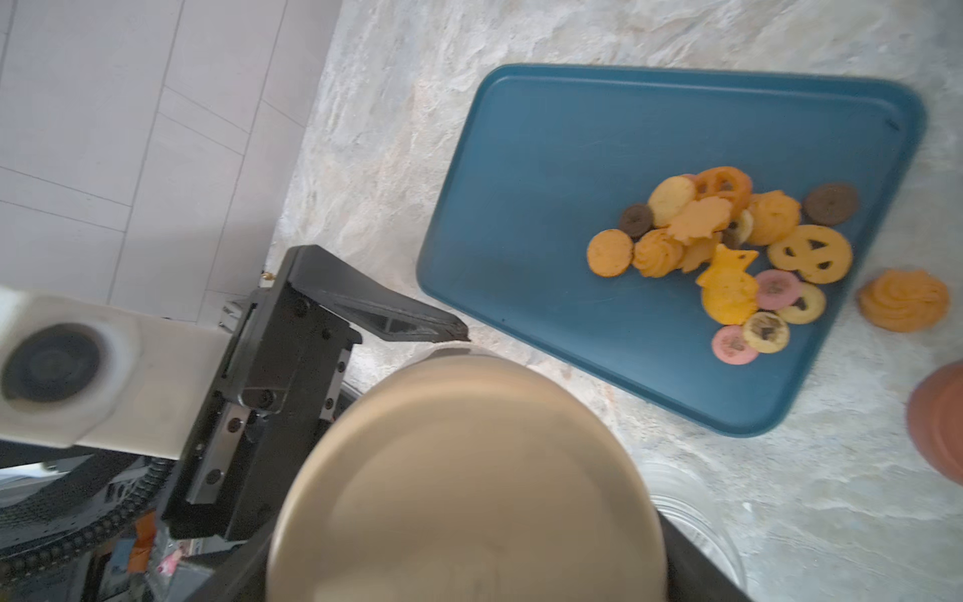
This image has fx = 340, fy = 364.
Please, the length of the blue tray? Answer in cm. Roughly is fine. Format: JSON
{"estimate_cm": 40}
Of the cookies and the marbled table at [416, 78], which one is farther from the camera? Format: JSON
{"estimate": "marbled table"}
